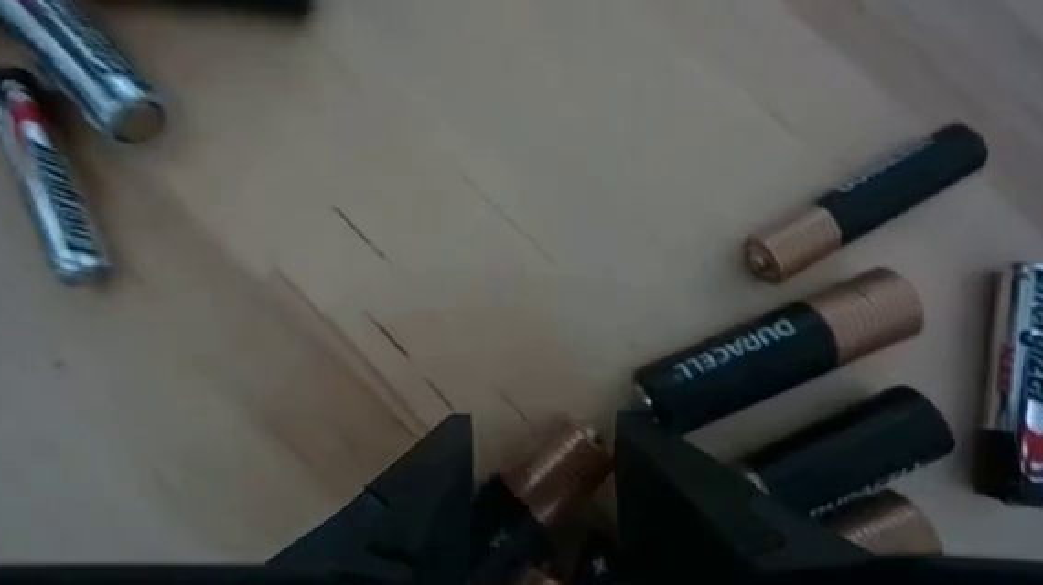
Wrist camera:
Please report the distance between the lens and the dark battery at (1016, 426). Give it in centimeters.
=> around 10.6 cm
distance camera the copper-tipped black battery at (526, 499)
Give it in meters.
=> around 0.107 m
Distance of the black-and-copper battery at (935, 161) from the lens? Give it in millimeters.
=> around 106 mm
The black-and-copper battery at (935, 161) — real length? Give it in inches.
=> around 1.8 in
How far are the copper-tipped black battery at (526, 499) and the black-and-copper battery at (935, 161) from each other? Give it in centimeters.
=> around 9.5 cm
